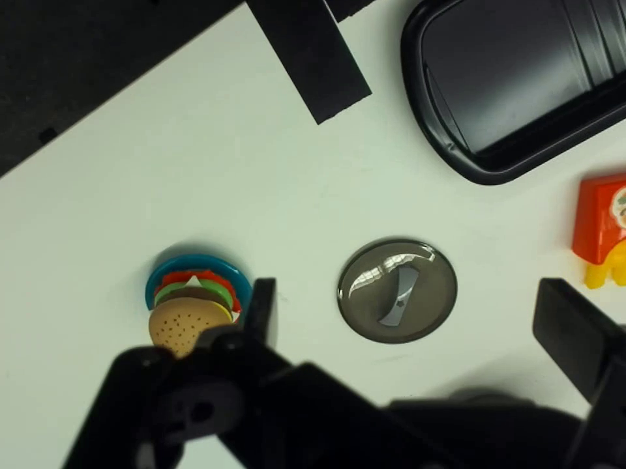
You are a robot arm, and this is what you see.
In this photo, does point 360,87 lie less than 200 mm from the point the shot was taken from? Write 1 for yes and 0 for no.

0

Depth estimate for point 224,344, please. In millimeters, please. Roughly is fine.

114 mm

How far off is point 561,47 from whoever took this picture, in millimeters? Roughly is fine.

364 mm

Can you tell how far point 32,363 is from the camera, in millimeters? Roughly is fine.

487 mm

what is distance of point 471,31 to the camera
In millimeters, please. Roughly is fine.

356 mm

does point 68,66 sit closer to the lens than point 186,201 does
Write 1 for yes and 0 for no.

0

